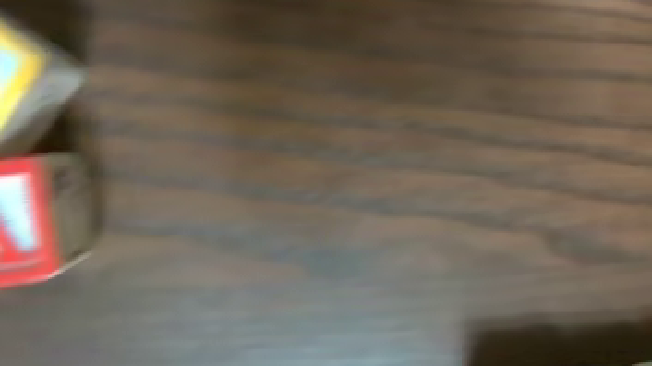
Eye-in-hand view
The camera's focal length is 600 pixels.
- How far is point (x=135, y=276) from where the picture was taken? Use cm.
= 18.7
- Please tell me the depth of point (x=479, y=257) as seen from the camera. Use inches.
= 7.6
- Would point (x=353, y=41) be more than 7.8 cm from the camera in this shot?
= Yep.
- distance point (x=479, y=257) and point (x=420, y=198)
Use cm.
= 2.8
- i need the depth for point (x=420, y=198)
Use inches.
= 7.5
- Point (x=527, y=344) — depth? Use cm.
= 19.6
